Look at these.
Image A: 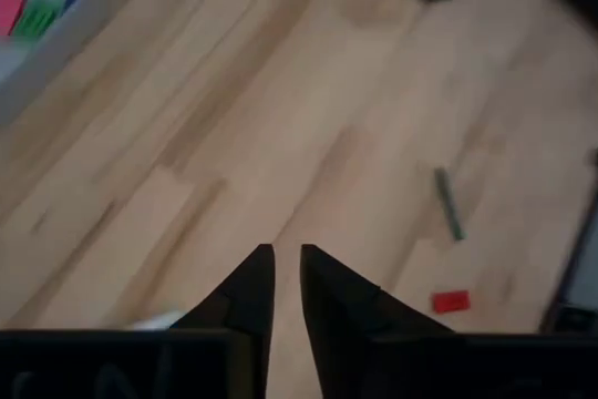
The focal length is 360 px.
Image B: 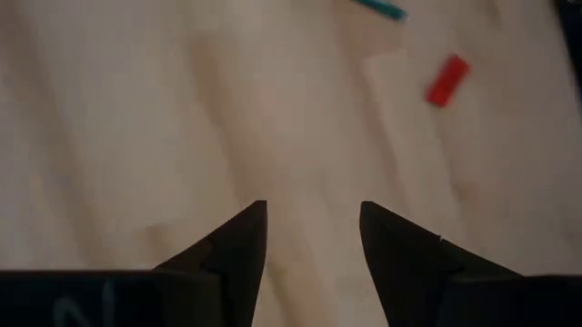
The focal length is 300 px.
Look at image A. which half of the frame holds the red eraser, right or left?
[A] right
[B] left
A
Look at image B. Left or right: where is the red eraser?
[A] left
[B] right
B
